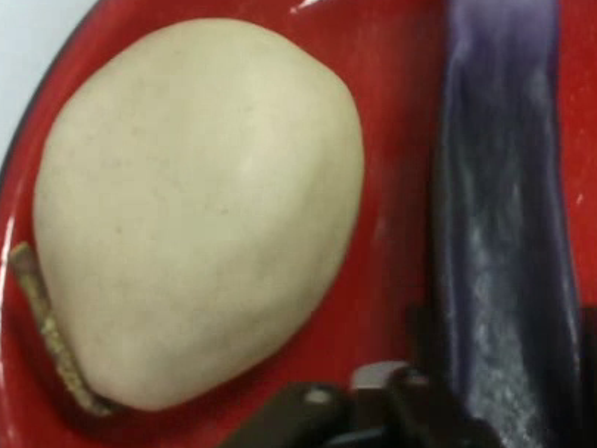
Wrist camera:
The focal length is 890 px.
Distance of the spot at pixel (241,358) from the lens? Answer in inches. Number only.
8.2
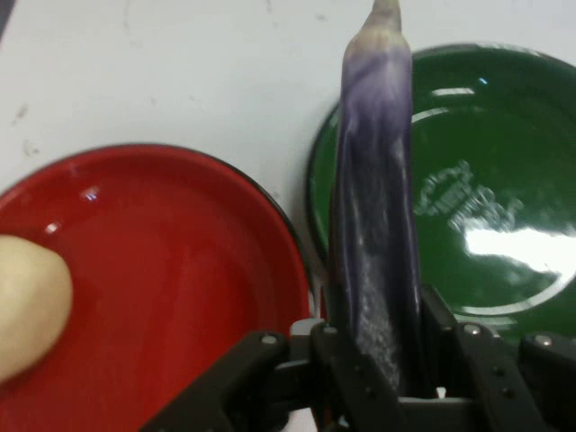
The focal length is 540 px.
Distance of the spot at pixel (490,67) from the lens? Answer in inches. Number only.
15.1
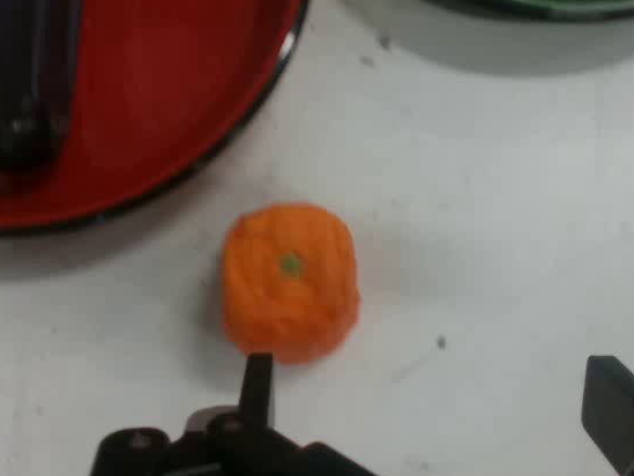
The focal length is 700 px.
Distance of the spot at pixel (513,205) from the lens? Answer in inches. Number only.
11.9
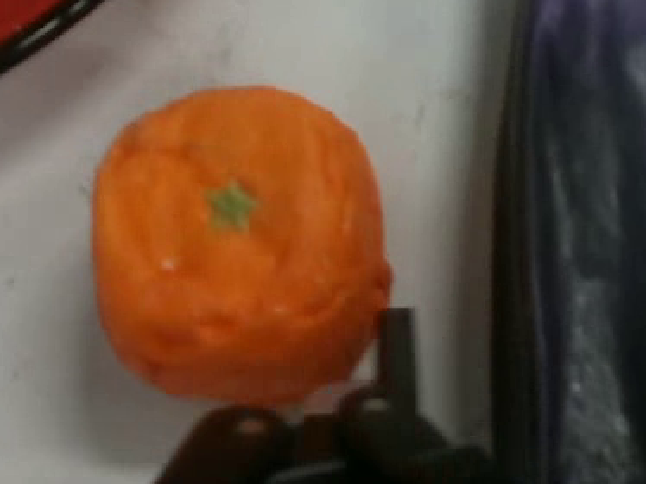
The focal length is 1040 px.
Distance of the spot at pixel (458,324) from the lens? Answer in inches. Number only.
8.9
